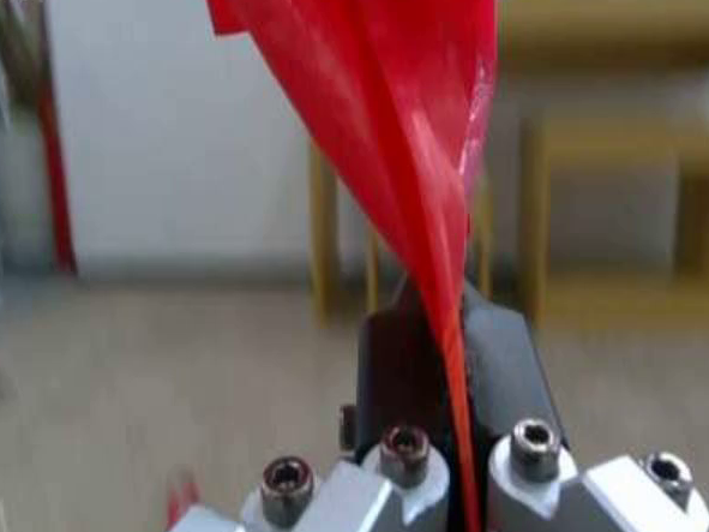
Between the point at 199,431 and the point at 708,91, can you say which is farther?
the point at 708,91

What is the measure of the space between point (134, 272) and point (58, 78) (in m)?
0.621

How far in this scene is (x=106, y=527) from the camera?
111.1cm

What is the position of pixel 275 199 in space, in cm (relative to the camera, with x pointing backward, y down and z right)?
(-226.5, -18.8, -29.7)

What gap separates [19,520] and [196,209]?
51.04 inches

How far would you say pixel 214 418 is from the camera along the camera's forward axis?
1.490 meters

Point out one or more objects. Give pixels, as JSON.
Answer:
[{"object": "wrapper", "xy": [378, 49]}]

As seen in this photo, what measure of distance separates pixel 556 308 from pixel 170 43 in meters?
1.563

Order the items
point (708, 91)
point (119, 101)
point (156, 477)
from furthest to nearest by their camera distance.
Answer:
point (119, 101) > point (708, 91) > point (156, 477)

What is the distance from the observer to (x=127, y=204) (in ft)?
7.758

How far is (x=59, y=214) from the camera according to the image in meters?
2.418

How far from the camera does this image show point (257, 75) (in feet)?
7.207

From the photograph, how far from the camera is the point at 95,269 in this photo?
2446mm

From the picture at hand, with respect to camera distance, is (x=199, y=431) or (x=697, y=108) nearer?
(x=199, y=431)

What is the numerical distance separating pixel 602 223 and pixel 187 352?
1497 millimetres

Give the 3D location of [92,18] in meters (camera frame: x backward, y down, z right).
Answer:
(-2.274, -0.698, -0.982)

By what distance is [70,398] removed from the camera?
163.7cm

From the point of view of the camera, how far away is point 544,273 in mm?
1749
